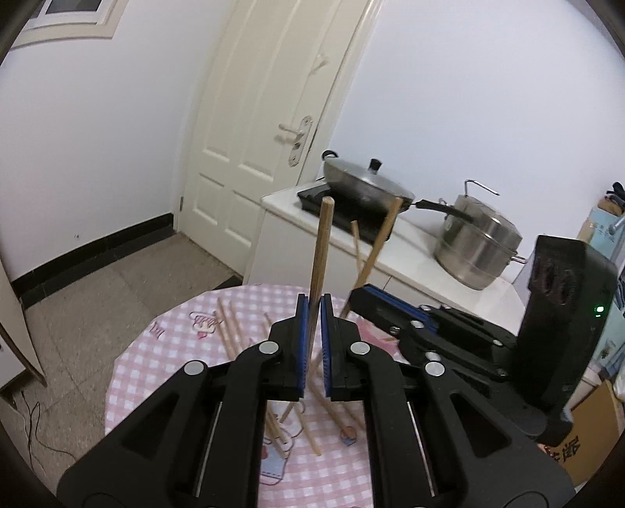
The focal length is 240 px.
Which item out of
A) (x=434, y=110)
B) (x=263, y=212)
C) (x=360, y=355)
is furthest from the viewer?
(x=434, y=110)

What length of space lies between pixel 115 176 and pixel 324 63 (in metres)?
1.276

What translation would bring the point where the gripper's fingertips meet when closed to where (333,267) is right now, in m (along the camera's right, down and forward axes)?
(0.049, 0.034, 0.495)

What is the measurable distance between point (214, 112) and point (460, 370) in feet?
4.967

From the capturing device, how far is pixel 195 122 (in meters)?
1.260

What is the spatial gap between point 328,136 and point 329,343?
103.8 centimetres

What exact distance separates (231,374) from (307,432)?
10.35 inches

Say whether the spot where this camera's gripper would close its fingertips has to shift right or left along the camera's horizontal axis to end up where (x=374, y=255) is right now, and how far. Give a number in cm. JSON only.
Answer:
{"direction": "right", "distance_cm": 4.2}

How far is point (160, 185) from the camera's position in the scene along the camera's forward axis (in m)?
1.370

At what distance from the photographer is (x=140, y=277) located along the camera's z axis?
44.24 inches

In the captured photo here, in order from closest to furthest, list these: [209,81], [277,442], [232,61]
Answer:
[277,442], [232,61], [209,81]

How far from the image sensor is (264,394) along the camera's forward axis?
6.4 cm

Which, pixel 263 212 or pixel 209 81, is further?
pixel 209 81

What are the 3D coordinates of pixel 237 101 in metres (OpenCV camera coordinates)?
(-0.413, -0.754, 1.107)

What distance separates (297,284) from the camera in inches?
27.18

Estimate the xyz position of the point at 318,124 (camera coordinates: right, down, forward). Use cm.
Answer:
(1.8, -52.2, 99.2)

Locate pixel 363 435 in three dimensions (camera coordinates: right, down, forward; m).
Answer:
(0.069, 0.271, 0.250)

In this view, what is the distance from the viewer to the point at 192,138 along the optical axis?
130.7cm

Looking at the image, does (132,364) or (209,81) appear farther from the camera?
(209,81)

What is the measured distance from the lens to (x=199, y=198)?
1440 millimetres

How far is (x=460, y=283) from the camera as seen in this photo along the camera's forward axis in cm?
64.2

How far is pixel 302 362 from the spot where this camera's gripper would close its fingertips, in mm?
57

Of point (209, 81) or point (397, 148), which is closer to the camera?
point (397, 148)

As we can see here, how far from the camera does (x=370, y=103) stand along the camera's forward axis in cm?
87.8

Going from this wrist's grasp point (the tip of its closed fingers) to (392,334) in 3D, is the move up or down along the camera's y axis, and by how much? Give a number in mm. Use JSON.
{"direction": "down", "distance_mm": 19}

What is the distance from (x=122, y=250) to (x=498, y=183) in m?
2.078

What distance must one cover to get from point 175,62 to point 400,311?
1.582m
